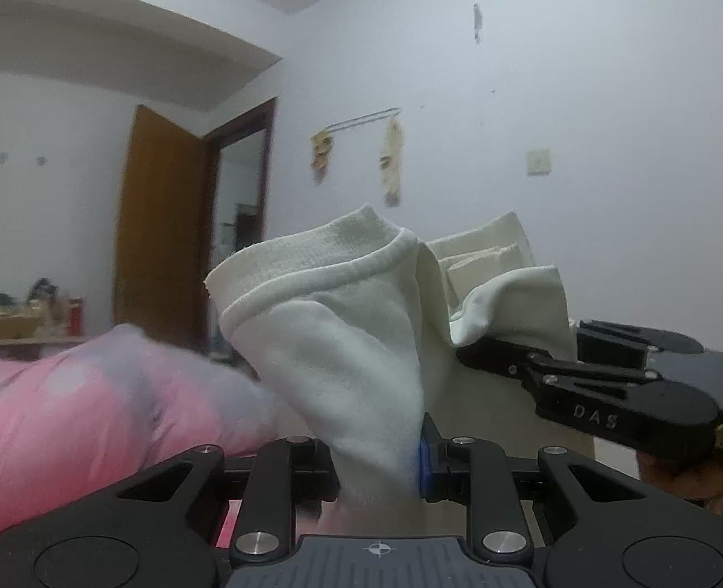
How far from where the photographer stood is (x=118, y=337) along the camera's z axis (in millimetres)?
871

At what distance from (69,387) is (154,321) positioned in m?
1.75

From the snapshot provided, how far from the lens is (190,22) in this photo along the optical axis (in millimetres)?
1704

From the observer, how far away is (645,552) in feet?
0.15

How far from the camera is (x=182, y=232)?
245.3 cm

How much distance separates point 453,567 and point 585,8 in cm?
167.1

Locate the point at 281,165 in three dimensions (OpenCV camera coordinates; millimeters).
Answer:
(-417, -664, 2069)

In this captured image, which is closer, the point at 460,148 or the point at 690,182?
the point at 690,182

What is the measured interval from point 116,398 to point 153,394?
11.6cm

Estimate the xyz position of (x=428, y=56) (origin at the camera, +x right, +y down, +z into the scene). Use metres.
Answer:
(0.259, -0.972, 1.497)

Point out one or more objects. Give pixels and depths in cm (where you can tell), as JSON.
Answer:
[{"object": "cream-white garment", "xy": [340, 336]}, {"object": "brown door", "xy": [162, 230], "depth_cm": 226.9}, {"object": "pink quilt", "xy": [72, 413], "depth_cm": 56.2}]

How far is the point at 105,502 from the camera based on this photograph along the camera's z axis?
0.06 meters

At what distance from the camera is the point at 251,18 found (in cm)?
192.3

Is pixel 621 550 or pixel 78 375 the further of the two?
pixel 78 375

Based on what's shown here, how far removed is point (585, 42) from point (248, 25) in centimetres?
172.5

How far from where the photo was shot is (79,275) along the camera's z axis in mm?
2017

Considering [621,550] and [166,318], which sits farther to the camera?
[166,318]

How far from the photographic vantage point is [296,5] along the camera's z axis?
2041 millimetres
